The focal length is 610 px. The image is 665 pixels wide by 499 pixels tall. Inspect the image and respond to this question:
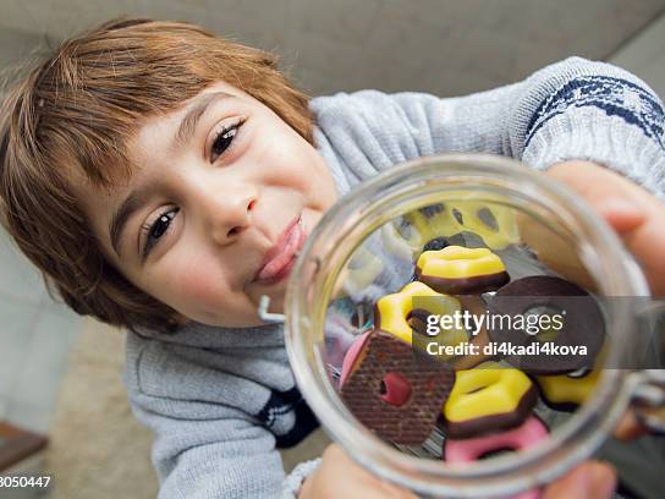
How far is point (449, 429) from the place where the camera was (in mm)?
251

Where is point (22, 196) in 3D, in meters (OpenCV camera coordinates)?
(-0.26, -0.04, 0.52)

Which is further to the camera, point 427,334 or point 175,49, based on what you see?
point 175,49

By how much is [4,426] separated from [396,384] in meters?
0.77

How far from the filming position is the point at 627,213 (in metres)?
0.26

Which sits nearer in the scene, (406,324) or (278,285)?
(406,324)

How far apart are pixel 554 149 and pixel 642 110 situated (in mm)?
93

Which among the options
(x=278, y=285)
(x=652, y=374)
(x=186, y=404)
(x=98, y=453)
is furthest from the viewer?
(x=98, y=453)

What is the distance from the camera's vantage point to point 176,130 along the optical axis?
444 mm

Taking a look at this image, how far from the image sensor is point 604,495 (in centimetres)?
23

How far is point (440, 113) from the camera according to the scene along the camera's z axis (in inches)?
23.5

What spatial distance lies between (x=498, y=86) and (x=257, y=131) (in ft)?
1.35

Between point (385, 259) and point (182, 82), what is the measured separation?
0.25 metres

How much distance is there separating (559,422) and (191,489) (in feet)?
1.28

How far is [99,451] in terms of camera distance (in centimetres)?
82

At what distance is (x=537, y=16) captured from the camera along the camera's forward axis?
0.69 metres

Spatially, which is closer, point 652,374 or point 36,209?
point 652,374

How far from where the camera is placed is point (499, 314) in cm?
27

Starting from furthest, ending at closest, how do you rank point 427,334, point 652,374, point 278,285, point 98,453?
1. point 98,453
2. point 278,285
3. point 427,334
4. point 652,374

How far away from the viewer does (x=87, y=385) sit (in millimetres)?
845

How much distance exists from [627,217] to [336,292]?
0.44 feet

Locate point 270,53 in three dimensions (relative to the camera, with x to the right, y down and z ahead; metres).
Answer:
(-0.07, -0.22, 0.69)

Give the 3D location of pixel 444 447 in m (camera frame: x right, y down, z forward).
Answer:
(0.05, 0.08, 0.26)
